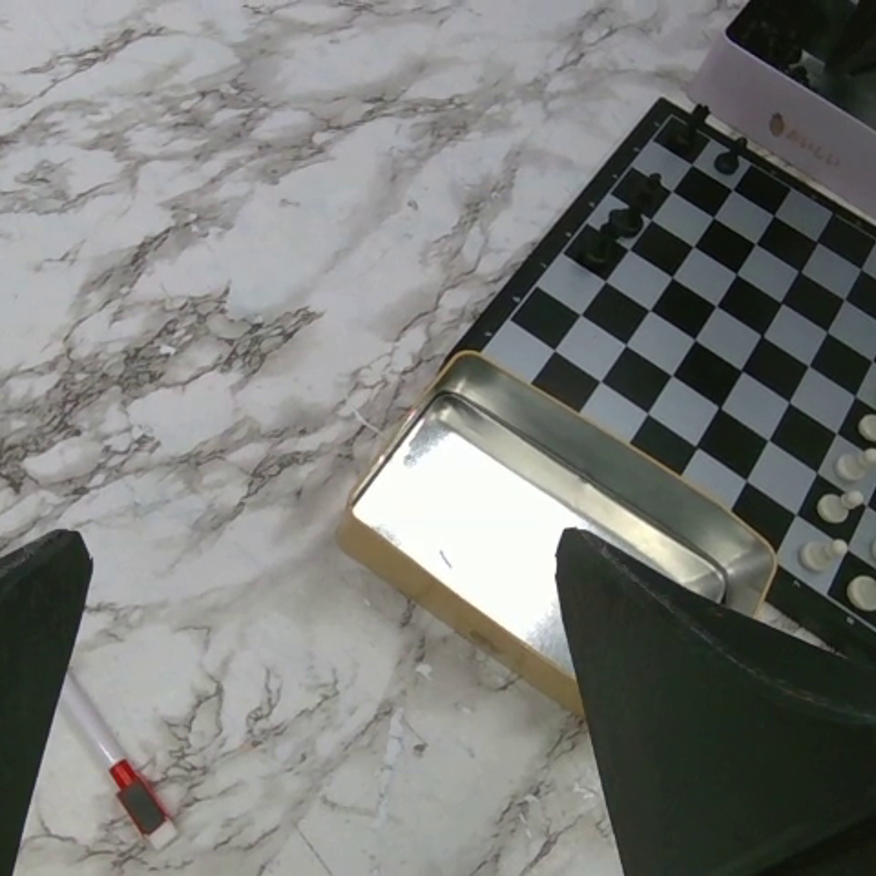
Is the tool tip left of the marker?
no
Let me know the depth of the marker. Use m. Number only.
0.344
Is the board seen at (712, 342) on the gripper's right or left side?
right
What's the along-axis gap between the gripper tips and the board seen at (712, 342) (m)? Number only.
0.269
